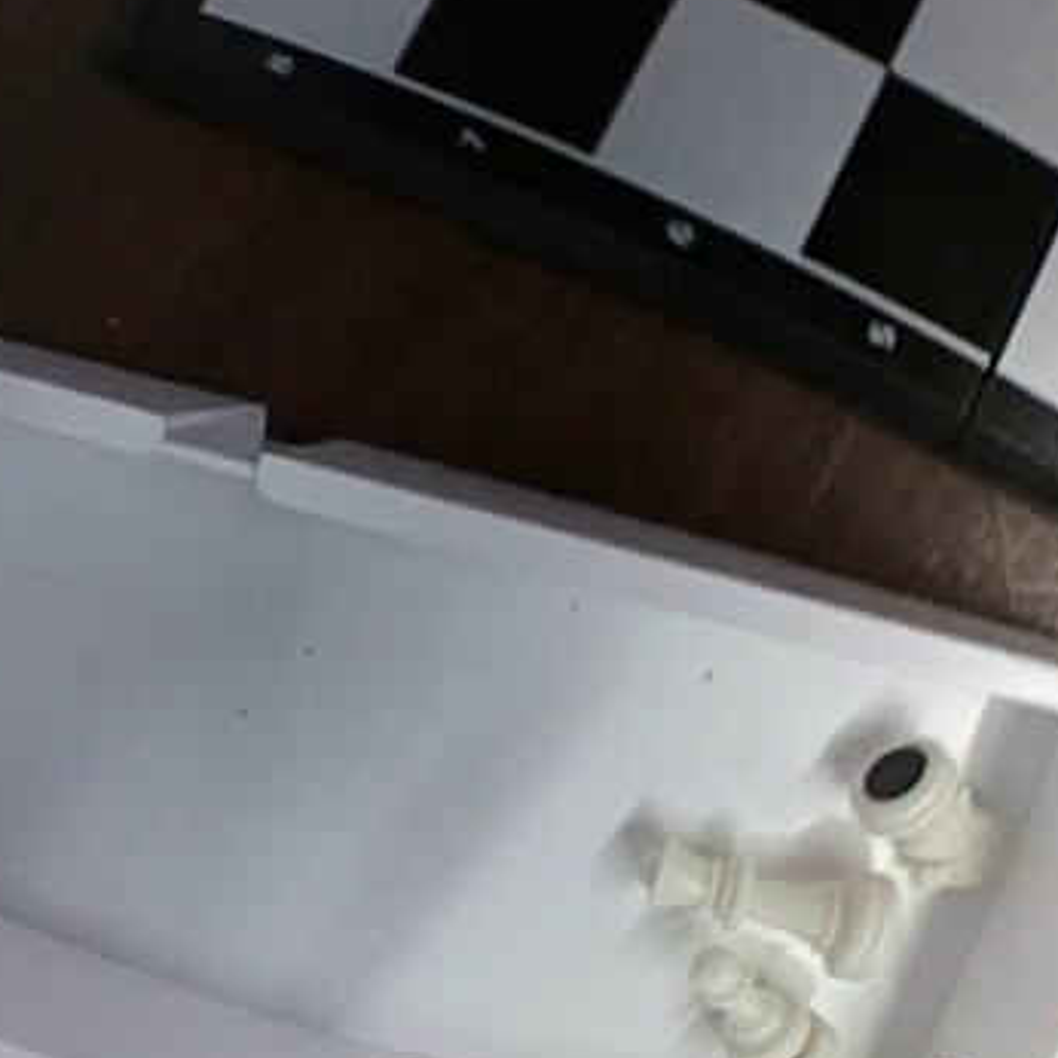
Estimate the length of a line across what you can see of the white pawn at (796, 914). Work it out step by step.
True span: about 4.0 cm
Endpoints: (651, 885), (891, 933)
Span in the image = sqrt((891 - 651)^2 + (933 - 885)^2) = 245 px
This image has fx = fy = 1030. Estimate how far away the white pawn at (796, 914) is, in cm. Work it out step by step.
Distance = focal length * true span / span in the image = 1030 * 4.0 / 245 = 16.8 cm
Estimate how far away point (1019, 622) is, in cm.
16.5
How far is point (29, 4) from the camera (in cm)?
13.6
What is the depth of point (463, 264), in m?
0.150
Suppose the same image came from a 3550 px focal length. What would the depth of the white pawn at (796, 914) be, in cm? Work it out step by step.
Distance = focal length * true span / span in the image = 3550 * 4.0 / 245 = 58.0 cm
